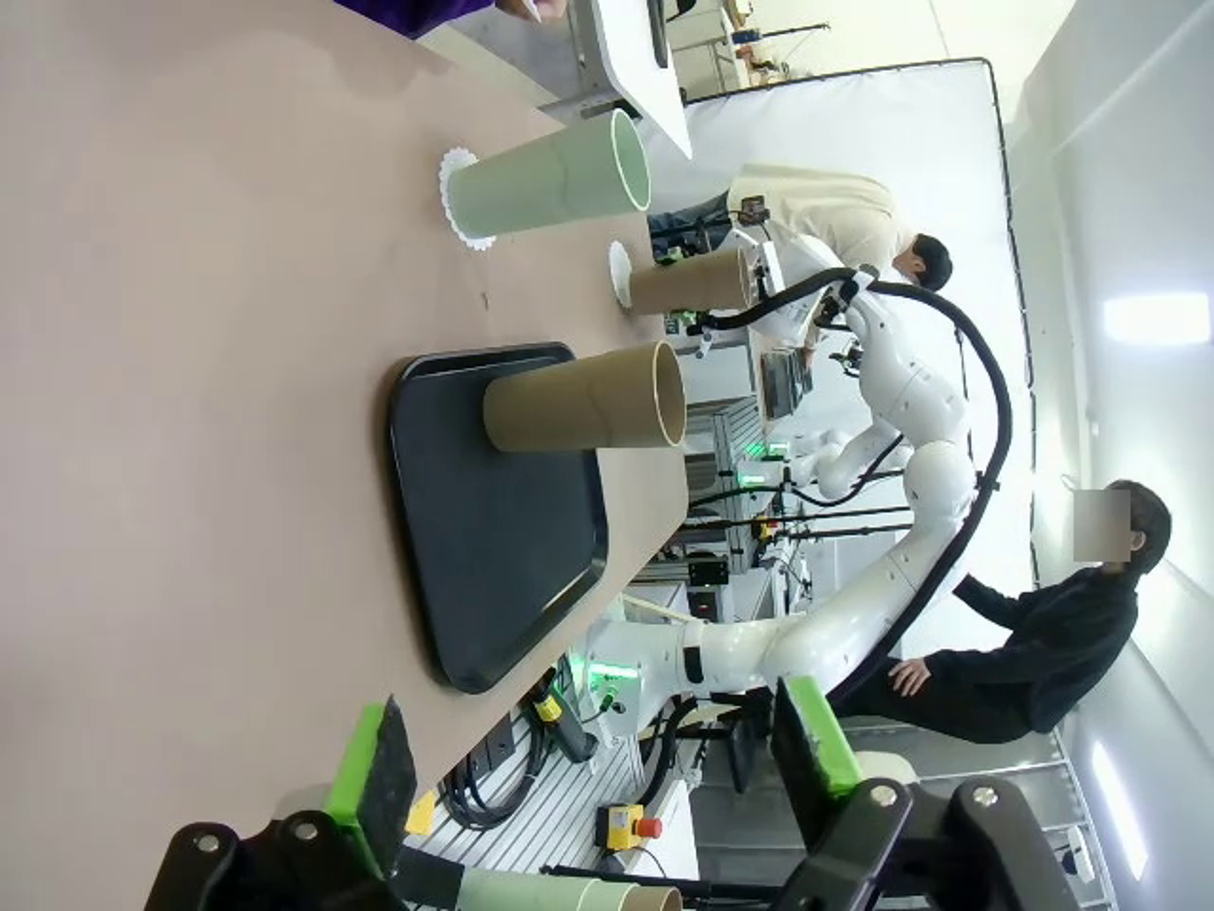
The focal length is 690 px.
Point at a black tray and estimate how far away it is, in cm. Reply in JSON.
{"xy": [503, 530], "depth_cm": 59.4}
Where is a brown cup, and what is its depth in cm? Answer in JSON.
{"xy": [617, 399], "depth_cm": 51.9}
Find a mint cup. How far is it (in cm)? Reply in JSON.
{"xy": [583, 171], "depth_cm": 50.0}
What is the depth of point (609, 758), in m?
1.127
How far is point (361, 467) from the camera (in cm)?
43.4
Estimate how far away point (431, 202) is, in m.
0.528
